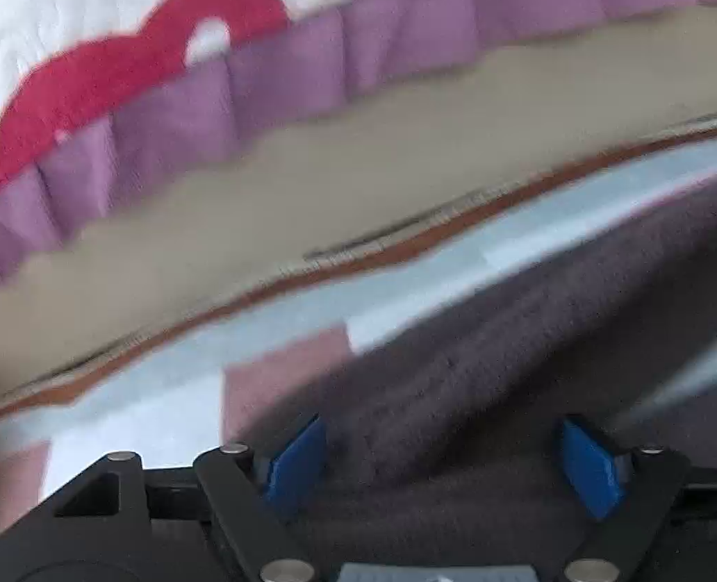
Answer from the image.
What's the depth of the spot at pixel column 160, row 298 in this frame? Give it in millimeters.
305 mm
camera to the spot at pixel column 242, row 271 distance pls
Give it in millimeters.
299 mm
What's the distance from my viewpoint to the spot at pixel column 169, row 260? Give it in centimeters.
28.9 cm
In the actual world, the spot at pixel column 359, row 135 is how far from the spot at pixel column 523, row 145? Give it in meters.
0.087 m
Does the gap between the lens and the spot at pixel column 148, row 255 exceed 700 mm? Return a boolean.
False
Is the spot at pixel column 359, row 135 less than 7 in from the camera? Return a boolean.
False
